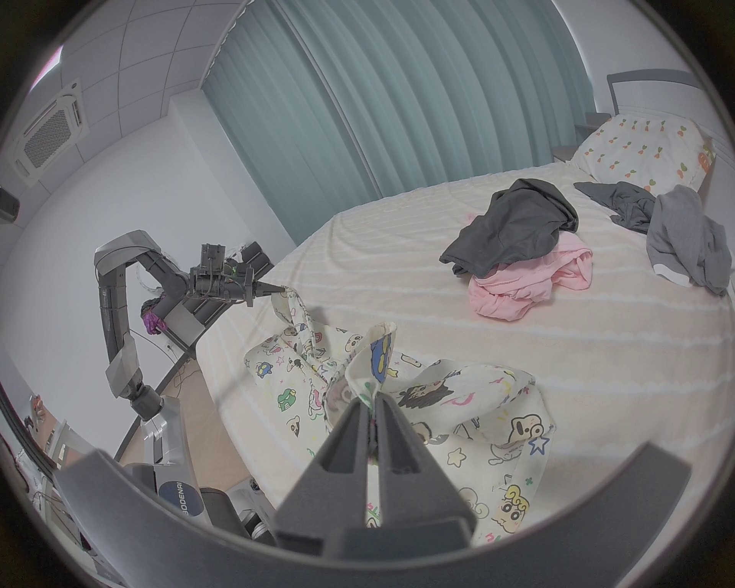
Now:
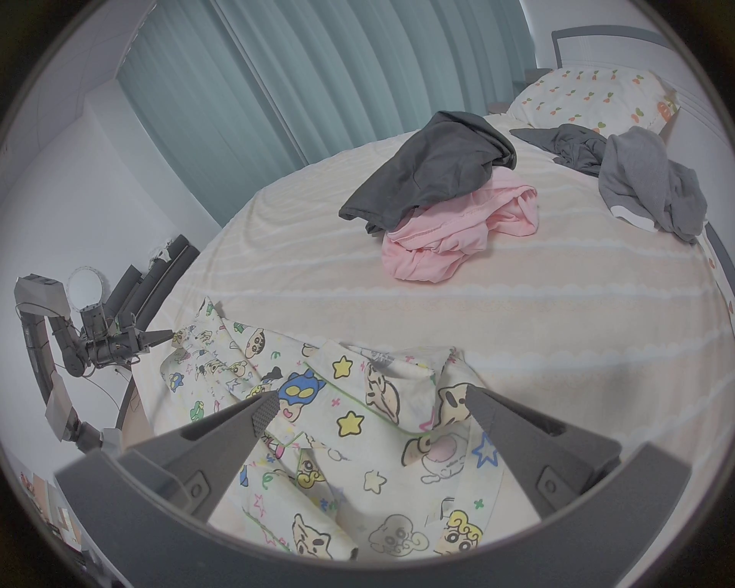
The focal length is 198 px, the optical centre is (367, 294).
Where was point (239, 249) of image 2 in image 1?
[324, 267]
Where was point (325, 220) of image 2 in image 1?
[411, 256]
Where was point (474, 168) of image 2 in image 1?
[547, 238]
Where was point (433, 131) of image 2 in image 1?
[514, 197]
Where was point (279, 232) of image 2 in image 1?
[366, 259]
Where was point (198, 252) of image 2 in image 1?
[270, 260]
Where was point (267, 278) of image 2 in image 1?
[360, 298]
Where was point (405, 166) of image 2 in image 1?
[493, 226]
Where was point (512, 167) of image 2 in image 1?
[574, 230]
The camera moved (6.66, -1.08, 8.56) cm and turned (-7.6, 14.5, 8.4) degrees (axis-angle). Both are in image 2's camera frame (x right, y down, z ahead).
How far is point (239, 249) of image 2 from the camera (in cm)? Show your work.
Match in image 1: (324, 267)
Lens distortion: too large to triangulate
Estimated depth ≈ 60.7 cm
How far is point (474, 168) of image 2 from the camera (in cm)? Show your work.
Match in image 1: (547, 238)
Lens distortion: too large to triangulate
Estimated depth ≈ 17.6 cm
